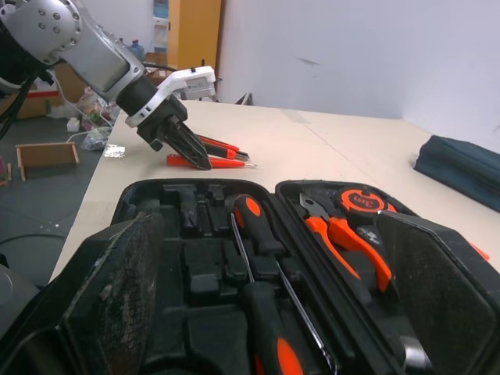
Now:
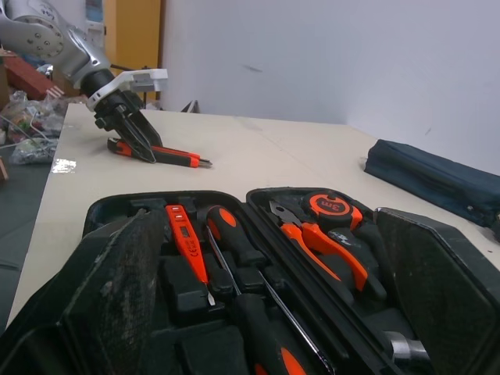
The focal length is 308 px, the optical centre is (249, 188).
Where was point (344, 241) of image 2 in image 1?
[372, 238]
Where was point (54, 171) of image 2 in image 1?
[105, 155]
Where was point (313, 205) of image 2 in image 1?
[345, 200]
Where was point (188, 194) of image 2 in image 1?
[218, 182]
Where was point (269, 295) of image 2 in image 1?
[283, 286]
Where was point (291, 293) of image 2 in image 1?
[305, 286]
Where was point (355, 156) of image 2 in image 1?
[406, 153]
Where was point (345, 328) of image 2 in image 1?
[355, 327]
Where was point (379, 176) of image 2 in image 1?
[429, 174]
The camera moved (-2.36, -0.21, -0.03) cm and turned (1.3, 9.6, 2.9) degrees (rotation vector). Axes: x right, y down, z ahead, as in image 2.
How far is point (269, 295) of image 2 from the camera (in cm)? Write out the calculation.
Same point in image 1: (283, 286)
Lens distortion: small
With the camera's turn undone = (283, 286) rotated by (-1.3, -9.6, -2.9) degrees = (236, 293)
Parallax in x = 236 − 269 = -33 px
Pixels from centre = 236 − 249 = -13 px
Depth = (focal length × move right − pixels from centre × move ahead) ÷ parallax = (308 × (-2.36) − (-13) × (-0.03)) ÷ (-33) = (-726.88 − 0.39) ÷ (-33) = -727.27 ÷ (-33) = 22.0 cm
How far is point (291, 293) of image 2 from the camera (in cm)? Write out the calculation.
Same point in image 1: (305, 286)
Lens distortion: small
With the camera's turn undone = (305, 286) rotated by (-1.3, -9.6, -2.9) degrees = (258, 290)
Parallax in x = 258 − 291 = -33 px
Pixels from centre = 258 − 249 = 9 px
Depth = (focal length × move right − pixels from centre × move ahead) ÷ parallax = (308 × (-2.36) − 9 × (-0.03)) ÷ (-33) = (-726.88 − (-0.27)) ÷ (-33) = -726.61 ÷ (-33) = 22.0 cm
